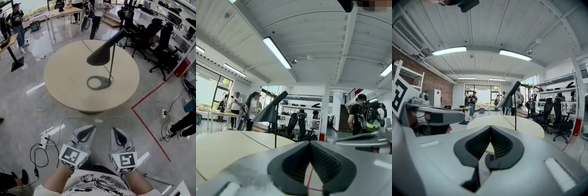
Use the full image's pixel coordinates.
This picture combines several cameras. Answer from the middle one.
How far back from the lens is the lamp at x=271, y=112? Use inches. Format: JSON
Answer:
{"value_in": 16.7}
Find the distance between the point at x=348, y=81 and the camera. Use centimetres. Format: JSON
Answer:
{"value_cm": 236.2}
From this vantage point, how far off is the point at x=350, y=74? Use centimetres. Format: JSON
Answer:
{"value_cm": 199.5}
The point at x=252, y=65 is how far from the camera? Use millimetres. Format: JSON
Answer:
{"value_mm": 2621}
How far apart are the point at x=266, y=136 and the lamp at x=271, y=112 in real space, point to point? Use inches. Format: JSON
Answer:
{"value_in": 21.7}
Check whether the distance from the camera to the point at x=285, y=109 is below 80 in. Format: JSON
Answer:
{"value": false}
